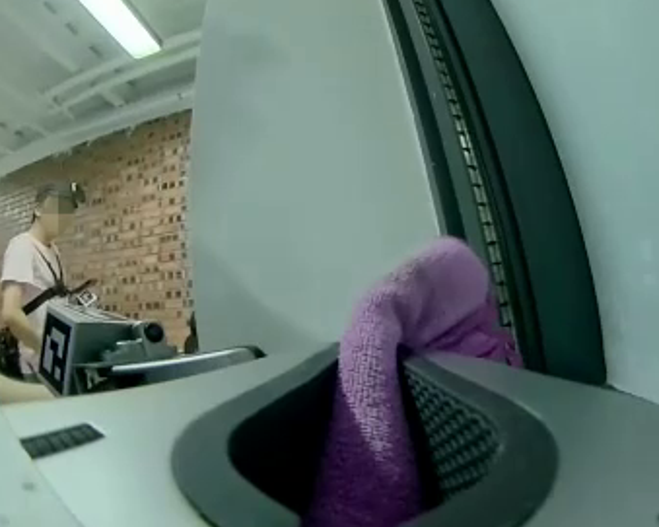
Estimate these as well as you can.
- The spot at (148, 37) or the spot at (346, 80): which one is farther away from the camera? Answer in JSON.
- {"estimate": "spot at (148, 37)"}
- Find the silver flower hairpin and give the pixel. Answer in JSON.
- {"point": null}
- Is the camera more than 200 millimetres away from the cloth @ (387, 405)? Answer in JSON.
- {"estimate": false}
